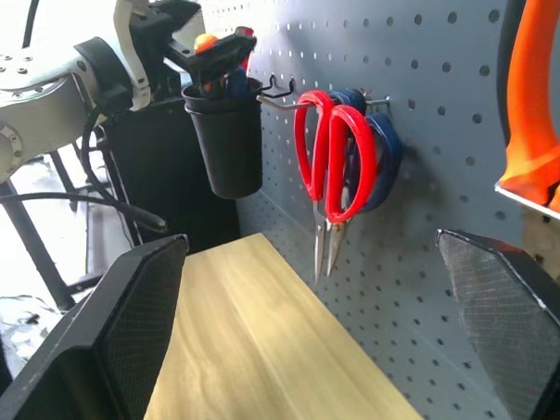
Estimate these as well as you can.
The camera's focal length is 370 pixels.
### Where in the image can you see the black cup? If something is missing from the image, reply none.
[228, 133]

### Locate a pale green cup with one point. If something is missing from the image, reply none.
none

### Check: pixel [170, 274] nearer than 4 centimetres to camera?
Nope.

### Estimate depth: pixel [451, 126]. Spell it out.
Twenty centimetres.

